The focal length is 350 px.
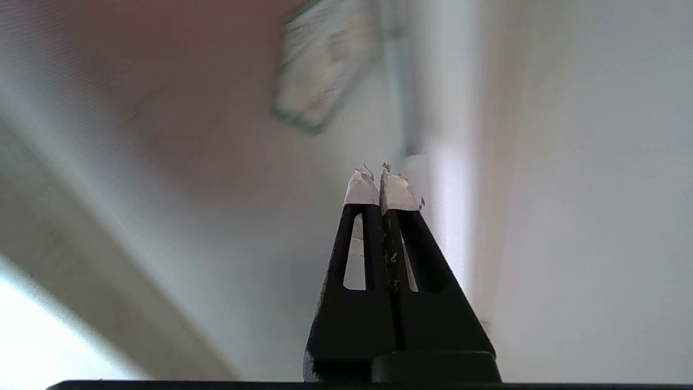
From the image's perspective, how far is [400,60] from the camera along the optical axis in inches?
24.24
